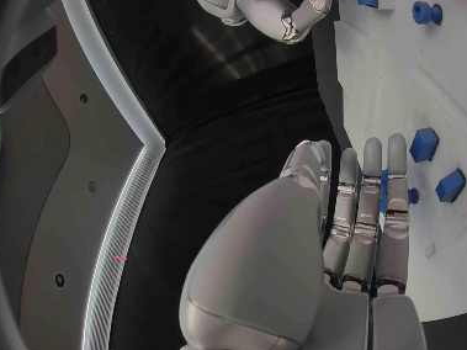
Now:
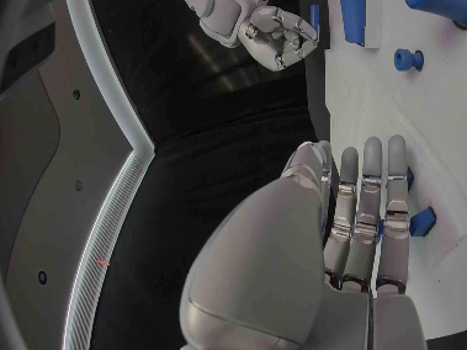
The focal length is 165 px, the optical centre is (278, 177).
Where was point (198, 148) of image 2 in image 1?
[209, 138]
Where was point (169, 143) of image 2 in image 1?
[179, 136]
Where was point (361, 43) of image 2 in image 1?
[375, 5]
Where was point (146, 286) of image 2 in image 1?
[162, 279]
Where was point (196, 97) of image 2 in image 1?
[204, 88]
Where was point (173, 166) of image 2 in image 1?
[184, 159]
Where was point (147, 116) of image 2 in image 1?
[156, 112]
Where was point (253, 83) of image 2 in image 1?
[259, 68]
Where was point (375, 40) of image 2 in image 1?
[388, 1]
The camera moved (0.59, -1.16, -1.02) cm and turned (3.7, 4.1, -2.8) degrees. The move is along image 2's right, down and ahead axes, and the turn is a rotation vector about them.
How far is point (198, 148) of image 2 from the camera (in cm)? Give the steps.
In image 1: (209, 138)
Lens distortion: too large to triangulate
Depth by eye ~ 119.1 cm
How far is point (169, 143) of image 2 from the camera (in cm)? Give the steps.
In image 1: (179, 136)
Lens distortion: too large to triangulate
Depth by eye ~ 135.9 cm
